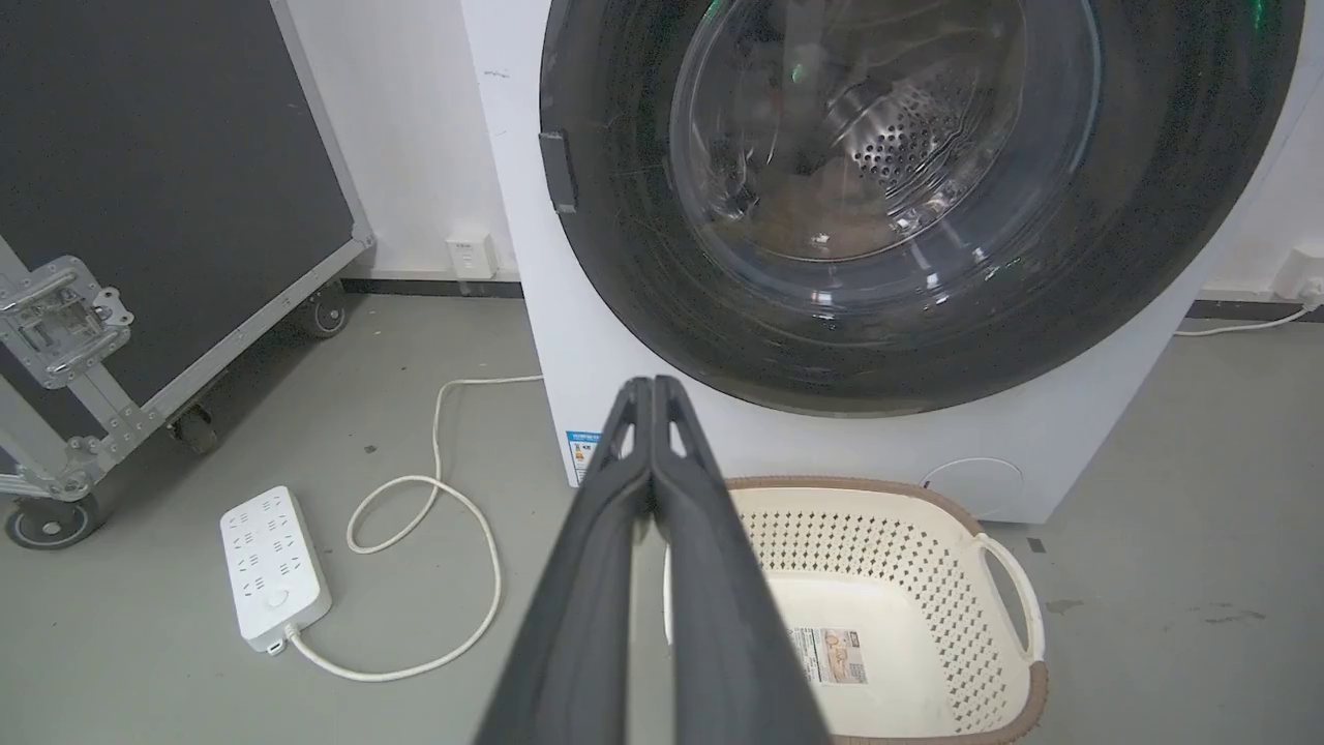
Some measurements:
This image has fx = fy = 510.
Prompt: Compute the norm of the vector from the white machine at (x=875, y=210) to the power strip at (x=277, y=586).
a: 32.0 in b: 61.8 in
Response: a

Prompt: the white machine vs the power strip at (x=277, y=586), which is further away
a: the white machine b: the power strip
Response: b

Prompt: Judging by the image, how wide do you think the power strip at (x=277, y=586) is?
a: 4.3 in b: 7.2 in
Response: a

